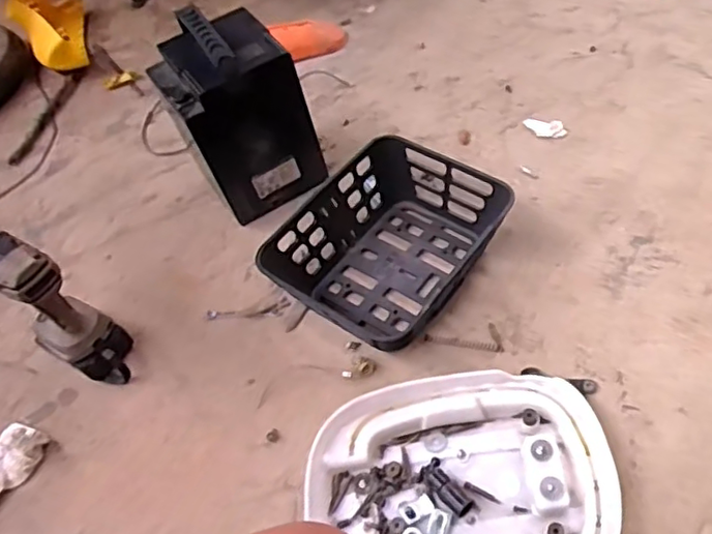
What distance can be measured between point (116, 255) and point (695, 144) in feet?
3.44

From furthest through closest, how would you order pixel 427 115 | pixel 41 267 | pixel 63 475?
pixel 427 115 > pixel 63 475 > pixel 41 267

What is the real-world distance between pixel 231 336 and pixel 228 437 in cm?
16.1

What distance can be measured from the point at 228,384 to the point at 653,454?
58.9 cm

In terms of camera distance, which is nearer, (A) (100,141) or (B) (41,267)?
(B) (41,267)

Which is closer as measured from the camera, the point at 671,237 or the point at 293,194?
the point at 671,237

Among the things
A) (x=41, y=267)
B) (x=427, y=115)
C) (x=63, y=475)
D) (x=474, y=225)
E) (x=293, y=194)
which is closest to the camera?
(x=41, y=267)

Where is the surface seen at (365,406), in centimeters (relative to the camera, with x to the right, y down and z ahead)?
(1.8, 18.0, 81.9)

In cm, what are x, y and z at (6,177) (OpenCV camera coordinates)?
(-62.7, -16.5, 126.5)

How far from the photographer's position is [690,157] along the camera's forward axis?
1063mm

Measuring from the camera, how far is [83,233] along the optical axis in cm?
115.6

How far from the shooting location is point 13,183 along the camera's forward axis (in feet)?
4.15

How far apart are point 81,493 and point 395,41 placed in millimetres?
1107

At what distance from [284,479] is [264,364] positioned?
0.17 metres

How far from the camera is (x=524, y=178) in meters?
1.09

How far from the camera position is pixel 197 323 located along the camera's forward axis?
1.01m

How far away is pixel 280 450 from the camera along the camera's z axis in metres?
0.87

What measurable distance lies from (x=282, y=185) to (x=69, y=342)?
40.8 cm

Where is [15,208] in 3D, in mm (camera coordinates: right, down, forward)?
(-598, -106, 1234)

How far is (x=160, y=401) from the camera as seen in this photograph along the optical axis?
0.92 metres

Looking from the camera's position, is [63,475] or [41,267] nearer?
[41,267]

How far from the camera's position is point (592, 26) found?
1390 millimetres

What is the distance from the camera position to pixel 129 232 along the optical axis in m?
1.15
